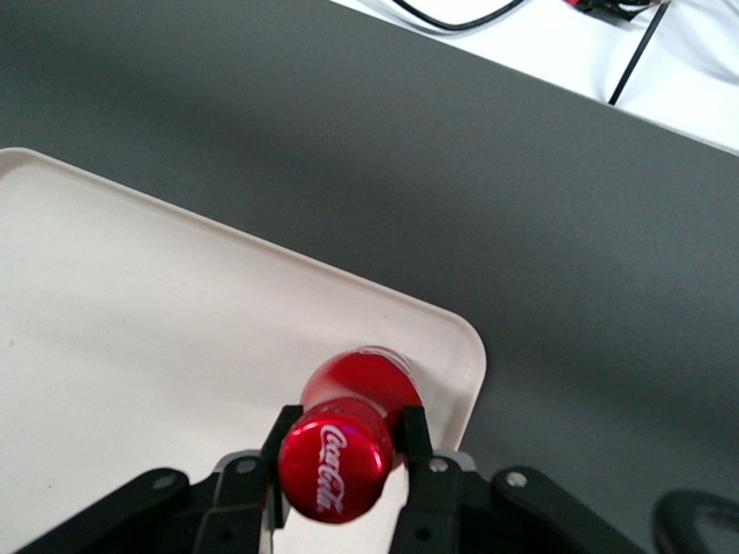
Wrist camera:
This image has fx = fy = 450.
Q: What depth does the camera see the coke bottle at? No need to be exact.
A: about 11cm
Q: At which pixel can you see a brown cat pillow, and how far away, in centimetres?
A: not in this picture
